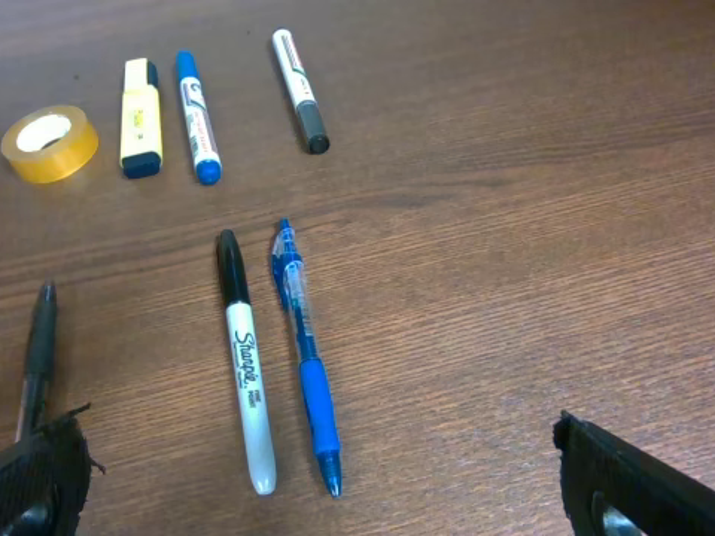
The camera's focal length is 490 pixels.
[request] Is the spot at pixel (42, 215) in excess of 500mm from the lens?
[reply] no
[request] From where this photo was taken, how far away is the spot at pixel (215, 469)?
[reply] 197mm
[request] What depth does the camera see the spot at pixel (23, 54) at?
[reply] 390mm
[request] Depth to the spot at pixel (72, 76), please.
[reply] 369mm
